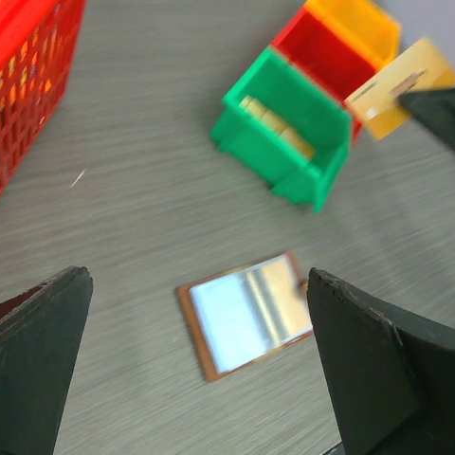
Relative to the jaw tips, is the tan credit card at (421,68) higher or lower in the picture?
Higher.
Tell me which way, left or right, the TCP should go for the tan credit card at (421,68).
Right!
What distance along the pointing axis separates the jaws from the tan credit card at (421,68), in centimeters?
Approx. 25 cm.
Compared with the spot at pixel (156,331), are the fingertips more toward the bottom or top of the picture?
Top.
